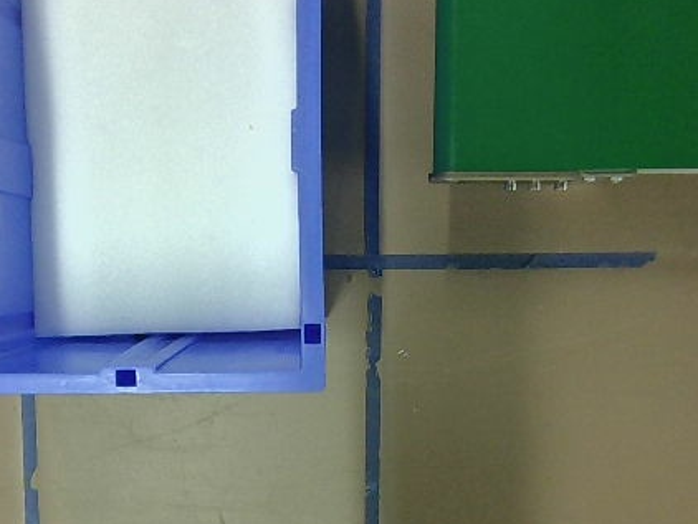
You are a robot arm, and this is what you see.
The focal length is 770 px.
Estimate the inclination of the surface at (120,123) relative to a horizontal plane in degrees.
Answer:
1°.
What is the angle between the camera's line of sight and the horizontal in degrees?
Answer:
88°.
